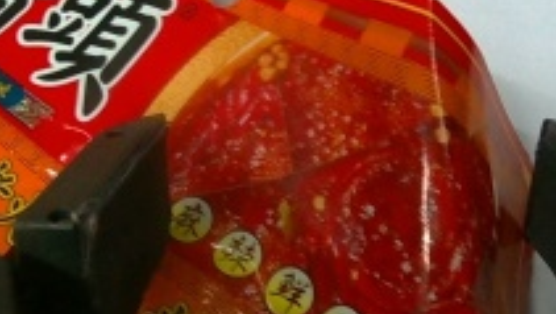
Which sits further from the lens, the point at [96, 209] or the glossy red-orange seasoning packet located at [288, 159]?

glossy red-orange seasoning packet located at [288, 159]

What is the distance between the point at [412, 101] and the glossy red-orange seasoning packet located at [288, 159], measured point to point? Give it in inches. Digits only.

0.9

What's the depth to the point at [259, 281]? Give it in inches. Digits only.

3.8

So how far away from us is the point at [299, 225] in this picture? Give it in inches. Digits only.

3.8

